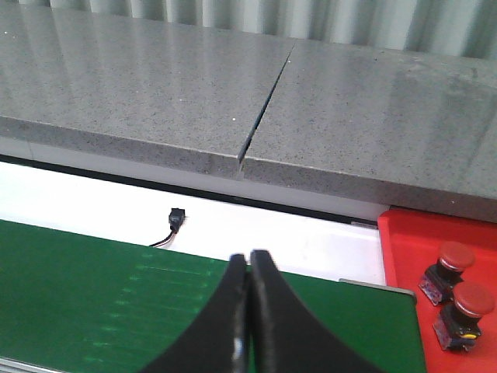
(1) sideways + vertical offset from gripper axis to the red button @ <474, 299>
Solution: 0.221 meters right, 0.176 meters down.
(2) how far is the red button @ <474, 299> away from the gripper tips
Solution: Around 0.357 meters.
